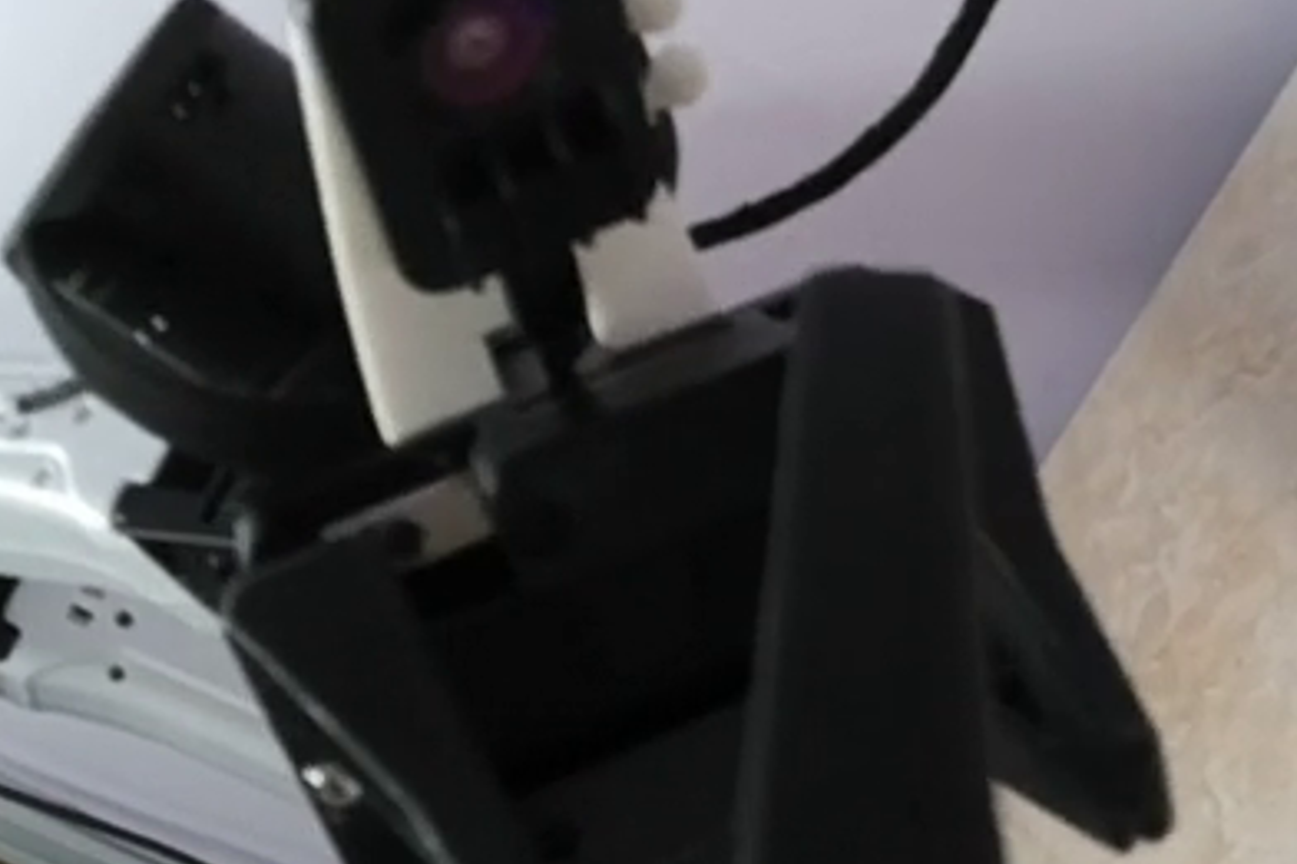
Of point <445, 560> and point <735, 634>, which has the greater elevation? point <445, 560>
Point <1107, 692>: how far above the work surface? 6.6 inches
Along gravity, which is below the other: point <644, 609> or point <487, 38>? point <644, 609>
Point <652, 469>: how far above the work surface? 8.5 inches
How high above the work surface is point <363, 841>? 9.0 inches
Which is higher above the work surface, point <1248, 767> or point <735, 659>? point <735, 659>
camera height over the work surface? 9.6 inches
